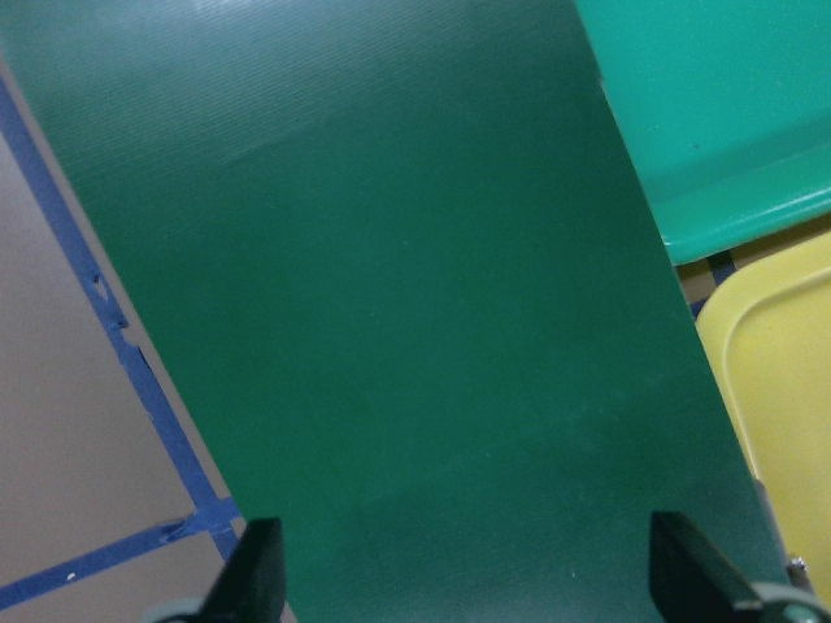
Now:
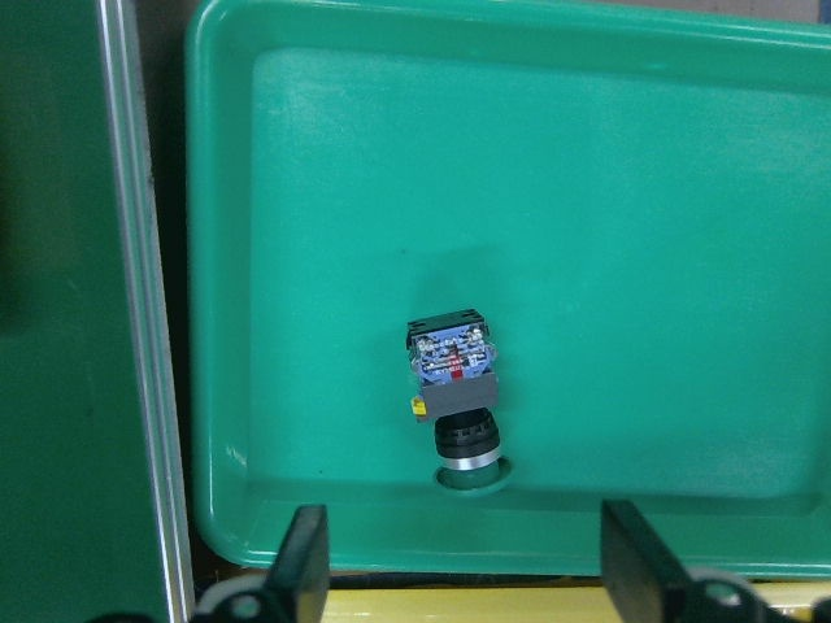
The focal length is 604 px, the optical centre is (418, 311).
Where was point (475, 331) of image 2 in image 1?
out of view
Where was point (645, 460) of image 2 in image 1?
out of view
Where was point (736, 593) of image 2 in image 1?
on the gripper
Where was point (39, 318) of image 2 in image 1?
out of view
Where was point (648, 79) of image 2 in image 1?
out of view
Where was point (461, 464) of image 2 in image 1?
out of view
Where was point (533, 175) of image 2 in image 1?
out of view
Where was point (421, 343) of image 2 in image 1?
out of view
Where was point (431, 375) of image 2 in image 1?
out of view
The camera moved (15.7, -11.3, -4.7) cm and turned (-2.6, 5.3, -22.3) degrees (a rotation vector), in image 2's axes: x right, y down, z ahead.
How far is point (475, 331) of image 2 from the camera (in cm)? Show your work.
In image 1: out of view, so can't triangulate
Depth ≈ 26.0 cm
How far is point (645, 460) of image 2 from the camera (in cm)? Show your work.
In image 1: out of view, so can't triangulate
Depth ≈ 30.2 cm
